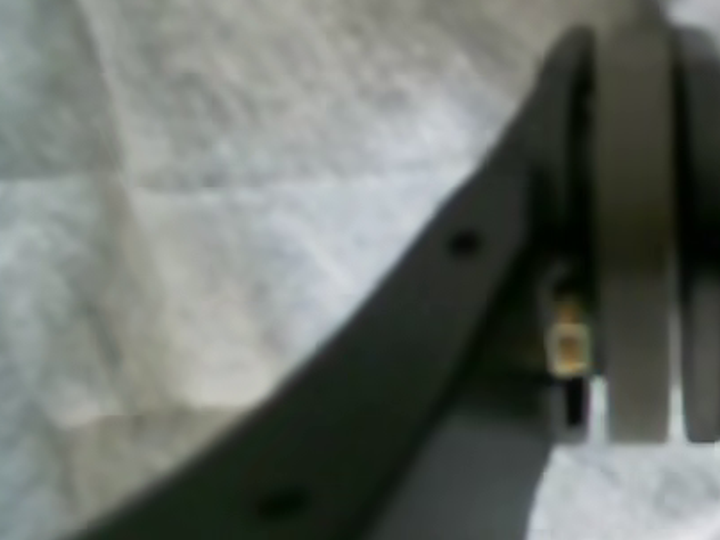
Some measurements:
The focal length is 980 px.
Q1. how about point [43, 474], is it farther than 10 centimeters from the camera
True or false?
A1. True.

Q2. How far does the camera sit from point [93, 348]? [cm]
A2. I'd say 16.9 centimeters.

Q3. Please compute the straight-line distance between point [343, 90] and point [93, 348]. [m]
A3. 0.058 meters

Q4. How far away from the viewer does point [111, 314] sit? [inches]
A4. That's 6.6 inches.

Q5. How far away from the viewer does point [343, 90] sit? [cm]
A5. Somewhere near 14.2 centimeters.

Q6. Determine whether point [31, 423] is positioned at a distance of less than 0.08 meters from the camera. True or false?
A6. False.

